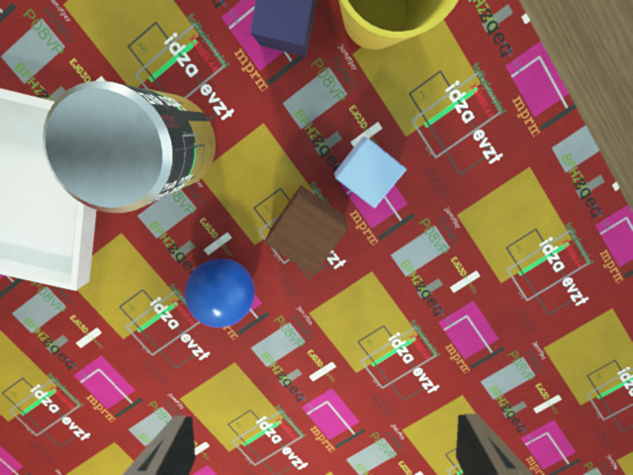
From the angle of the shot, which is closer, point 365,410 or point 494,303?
point 494,303

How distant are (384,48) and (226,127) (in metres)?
0.138

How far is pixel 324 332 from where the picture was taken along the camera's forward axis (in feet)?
1.256

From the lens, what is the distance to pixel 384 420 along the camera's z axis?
0.408m

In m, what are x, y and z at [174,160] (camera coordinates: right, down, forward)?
(-0.083, -0.045, 0.241)

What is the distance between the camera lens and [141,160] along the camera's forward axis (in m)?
0.233

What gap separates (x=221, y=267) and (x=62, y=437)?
27.1 cm

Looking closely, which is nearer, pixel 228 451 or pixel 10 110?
pixel 10 110

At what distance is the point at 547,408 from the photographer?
402mm

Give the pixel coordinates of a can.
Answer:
[125,144]

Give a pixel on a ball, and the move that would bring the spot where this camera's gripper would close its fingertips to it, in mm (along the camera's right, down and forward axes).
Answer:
(220,293), offset (-76, -15, 196)

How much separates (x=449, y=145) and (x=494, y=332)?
0.585 feet

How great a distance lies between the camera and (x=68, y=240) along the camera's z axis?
1.174ft

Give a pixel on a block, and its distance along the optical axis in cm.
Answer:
(307, 231), 30.9 cm

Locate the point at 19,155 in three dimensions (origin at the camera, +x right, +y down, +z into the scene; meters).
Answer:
(-0.245, -0.067, 0.339)

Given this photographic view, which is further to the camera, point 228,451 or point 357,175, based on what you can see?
point 228,451

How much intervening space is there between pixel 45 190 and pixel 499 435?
480 mm

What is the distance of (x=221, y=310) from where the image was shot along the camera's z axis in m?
0.316

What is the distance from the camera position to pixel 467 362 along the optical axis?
1.279 feet

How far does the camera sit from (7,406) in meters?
0.407
